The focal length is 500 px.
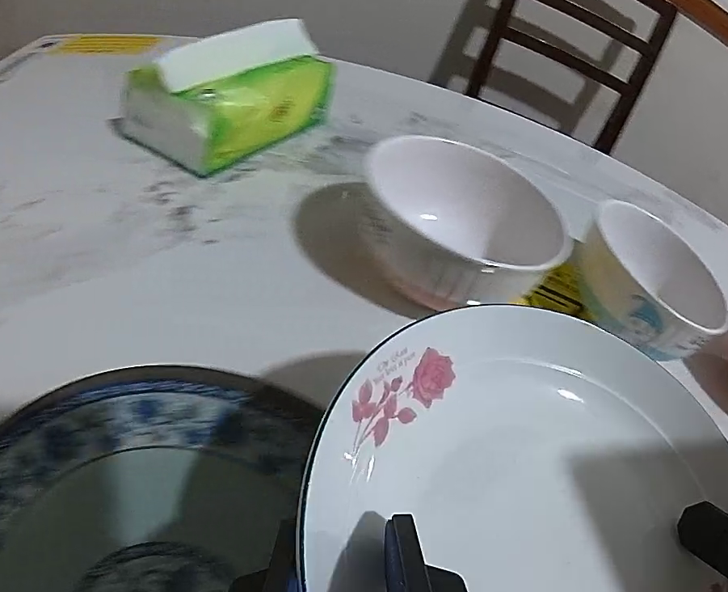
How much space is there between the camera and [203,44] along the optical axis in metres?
0.299

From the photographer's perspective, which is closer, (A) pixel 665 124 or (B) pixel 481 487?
(B) pixel 481 487

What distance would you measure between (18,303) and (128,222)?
0.084 metres

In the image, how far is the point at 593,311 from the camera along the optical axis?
0.943 feet

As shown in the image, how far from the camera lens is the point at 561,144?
0.535m

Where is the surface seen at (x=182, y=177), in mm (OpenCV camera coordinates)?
(-121, -85, 317)

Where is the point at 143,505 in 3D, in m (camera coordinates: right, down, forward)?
(-0.083, 0.075, 0.160)

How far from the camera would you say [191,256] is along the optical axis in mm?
267

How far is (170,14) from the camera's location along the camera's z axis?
0.948 meters

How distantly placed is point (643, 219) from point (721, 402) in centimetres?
15.1

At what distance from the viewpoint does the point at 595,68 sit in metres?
0.876

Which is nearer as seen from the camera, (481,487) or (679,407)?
(481,487)

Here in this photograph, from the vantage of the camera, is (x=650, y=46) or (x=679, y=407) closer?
(x=679, y=407)

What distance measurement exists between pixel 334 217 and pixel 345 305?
0.251 ft

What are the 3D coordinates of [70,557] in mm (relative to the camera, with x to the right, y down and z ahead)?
(-106, 88, 136)

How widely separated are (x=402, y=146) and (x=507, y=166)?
2.59 inches

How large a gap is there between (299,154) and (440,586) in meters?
0.333

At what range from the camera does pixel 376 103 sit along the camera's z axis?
0.466 meters

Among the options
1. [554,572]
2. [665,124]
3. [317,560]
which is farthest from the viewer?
[665,124]

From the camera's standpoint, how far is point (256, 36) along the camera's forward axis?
1.072ft

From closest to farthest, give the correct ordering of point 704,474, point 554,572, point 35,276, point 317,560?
point 317,560, point 554,572, point 704,474, point 35,276

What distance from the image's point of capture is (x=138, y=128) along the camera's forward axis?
327 mm

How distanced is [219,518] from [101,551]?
0.048 metres
